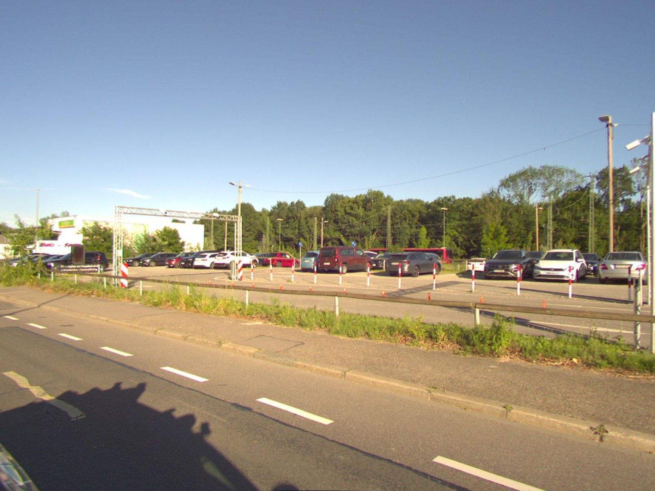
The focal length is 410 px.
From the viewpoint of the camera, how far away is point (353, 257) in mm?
28137

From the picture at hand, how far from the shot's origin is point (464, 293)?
14813 mm

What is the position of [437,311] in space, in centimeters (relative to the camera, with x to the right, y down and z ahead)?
(275, 162, 1031)

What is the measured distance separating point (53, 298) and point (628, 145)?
1822cm

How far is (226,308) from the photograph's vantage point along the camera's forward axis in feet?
33.5

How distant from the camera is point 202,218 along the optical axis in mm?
20712

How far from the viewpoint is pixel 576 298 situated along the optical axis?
12.9 metres

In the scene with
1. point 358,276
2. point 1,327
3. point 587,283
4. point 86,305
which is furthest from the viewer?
point 358,276

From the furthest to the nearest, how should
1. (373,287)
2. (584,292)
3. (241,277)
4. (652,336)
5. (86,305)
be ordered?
1. (241,277)
2. (373,287)
3. (584,292)
4. (86,305)
5. (652,336)

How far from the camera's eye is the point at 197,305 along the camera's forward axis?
11.1 m

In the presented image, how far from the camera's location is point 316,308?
11.5 m

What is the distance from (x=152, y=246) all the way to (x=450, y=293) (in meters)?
50.2

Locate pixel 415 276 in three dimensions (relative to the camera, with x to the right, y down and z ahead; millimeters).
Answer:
(5123, 1756, 24145)

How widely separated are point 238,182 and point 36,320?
3147 centimetres

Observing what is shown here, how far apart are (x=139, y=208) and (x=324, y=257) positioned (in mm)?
12721

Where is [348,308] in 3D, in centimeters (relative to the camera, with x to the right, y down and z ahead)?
(57, 169, 1121)

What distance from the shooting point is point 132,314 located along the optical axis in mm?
10942

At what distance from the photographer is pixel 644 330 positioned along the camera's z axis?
26.1 feet

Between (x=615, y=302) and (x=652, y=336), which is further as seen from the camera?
(x=615, y=302)

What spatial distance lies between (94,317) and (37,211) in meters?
42.6

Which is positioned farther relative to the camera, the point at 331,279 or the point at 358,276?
the point at 358,276

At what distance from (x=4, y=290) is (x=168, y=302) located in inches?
477

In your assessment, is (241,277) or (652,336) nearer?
(652,336)
